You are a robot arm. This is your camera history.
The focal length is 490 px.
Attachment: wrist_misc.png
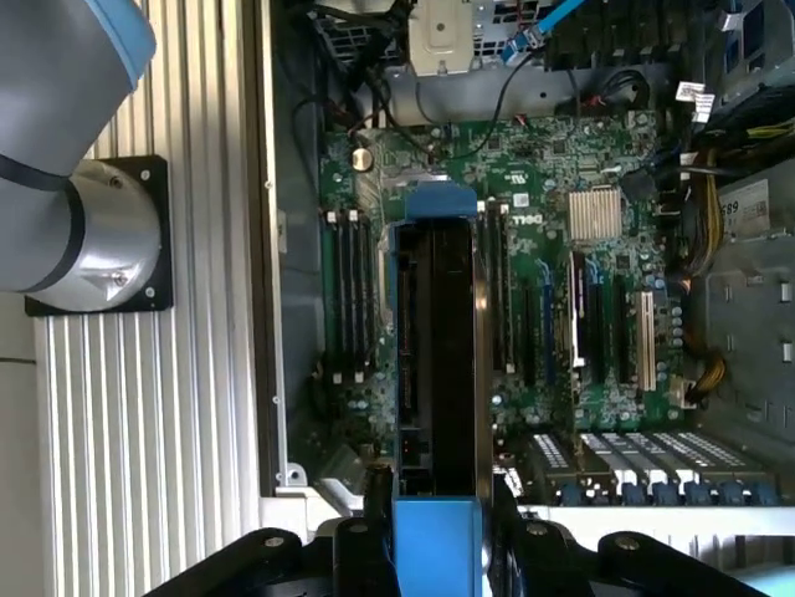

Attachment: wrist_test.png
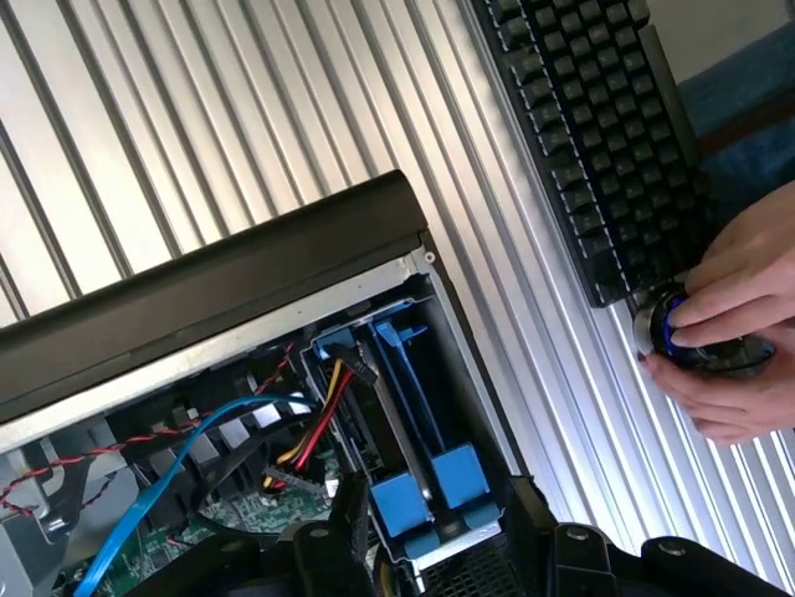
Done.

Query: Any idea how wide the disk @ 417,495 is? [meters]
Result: Around 0.022 meters across.
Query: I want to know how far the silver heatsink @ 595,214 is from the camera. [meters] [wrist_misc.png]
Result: Depth: 0.433 meters.
